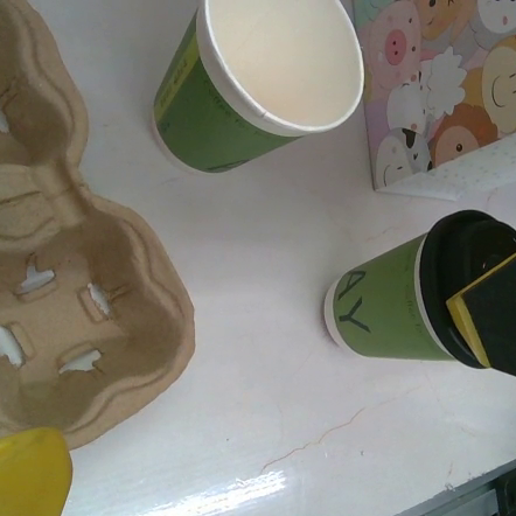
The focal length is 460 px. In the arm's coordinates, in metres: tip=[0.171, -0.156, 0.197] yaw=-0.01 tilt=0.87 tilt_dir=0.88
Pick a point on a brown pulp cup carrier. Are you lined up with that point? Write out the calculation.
Brown pulp cup carrier: at (54, 312)
Where the gripper would land if it went straight down: (112, 406)
Gap right in the image ≈ -0.021 m
Gap up in the image ≈ 0.045 m
Image right, in the arm's axes = (cos(yaw), sin(yaw)) = (cos(-0.01), sin(-0.01)) = (1.000, -0.010)
Image up, in the arm's axes = (-sin(yaw), cos(yaw)) = (0.010, 1.000)
Move = gap right × image right + gap up × image up = -0.021 × (1.000, -0.010) + 0.045 × (0.010, 1.000) = (-0.021, 0.045) m
Goal = tip + move = (0.171, -0.156) + (-0.021, 0.045) = (0.150, -0.111) m
Length of the move = √((-0.021)² + 0.045²) = 0.050 m
Lined up (within 0.02 m)? 0.050 ≥ 0.02, so no
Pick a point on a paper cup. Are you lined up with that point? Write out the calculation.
Paper cup: at (264, 75)
Where the gripper would land if it went straight down: (112, 406)
Gap right in the image ≈ 0.075 m
Gap up in the image ≈ 0.191 m
Image right, in the arm's axes = (cos(yaw), sin(yaw)) = (cos(-0.01), sin(-0.01)) = (1.000, -0.010)
Image up, in the arm's axes = (-sin(yaw), cos(yaw)) = (0.010, 1.000)
Move = gap right × image right + gap up × image up = 0.075 × (1.000, -0.010) + 0.191 × (0.010, 1.000) = (0.077, 0.190) m
Goal = tip + move = (0.171, -0.156) + (0.077, 0.190) = (0.248, 0.034) m
Length of the move = √(0.077² + 0.190²) = 0.205 m
Lined up (within 0.02 m)? 0.205 ≥ 0.02, so no
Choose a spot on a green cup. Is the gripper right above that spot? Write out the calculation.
Green cup: at (384, 309)
Where the gripper would land if it went straight down: (112, 406)
Gap right in the image ≈ 0.142 m
Gap up in the image ≈ 0.049 m
Image right, in the arm's axes = (cos(yaw), sin(yaw)) = (cos(-0.01), sin(-0.01)) = (1.000, -0.010)
Image up, in the arm's axes = (-sin(yaw), cos(yaw)) = (0.010, 1.000)
Move = gap right × image right + gap up × image up = 0.142 × (1.000, -0.010) + 0.049 × (0.010, 1.000) = (0.142, 0.048) m
Goal = tip + move = (0.171, -0.156) + (0.142, 0.048) = (0.313, -0.108) m
Length of the move = √(0.142² + 0.048²) = 0.150 m
Lined up (within 0.02 m)? 0.150 ≥ 0.02, so no
